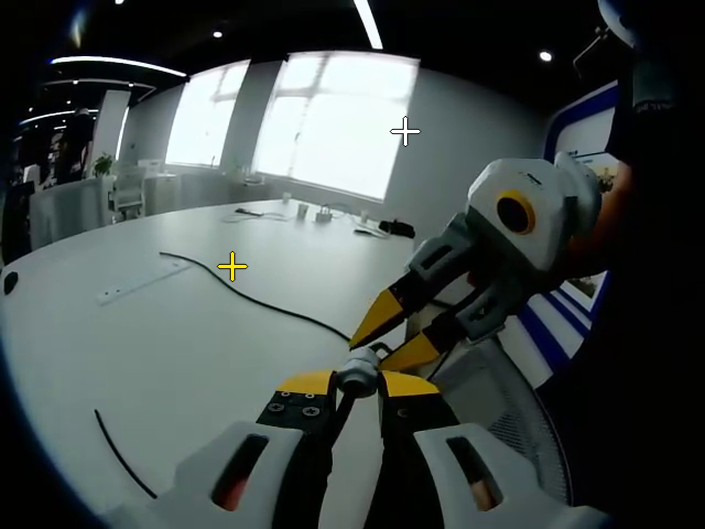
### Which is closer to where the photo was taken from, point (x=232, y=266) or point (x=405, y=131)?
Point (x=232, y=266)

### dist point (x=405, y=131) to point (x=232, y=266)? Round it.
About 221cm

